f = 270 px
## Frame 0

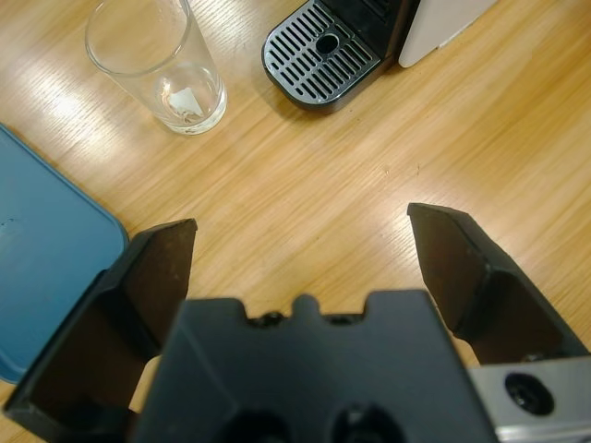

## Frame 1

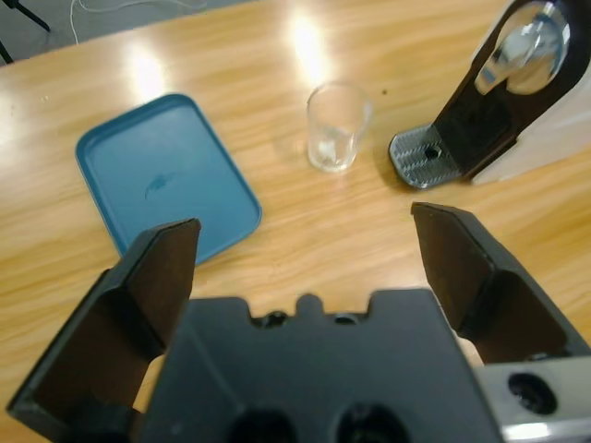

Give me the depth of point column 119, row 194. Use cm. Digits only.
34.8
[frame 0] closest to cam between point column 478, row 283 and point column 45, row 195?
point column 478, row 283
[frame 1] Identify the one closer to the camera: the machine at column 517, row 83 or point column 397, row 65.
machine at column 517, row 83
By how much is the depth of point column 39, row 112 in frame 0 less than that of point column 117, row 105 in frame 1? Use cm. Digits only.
12.6
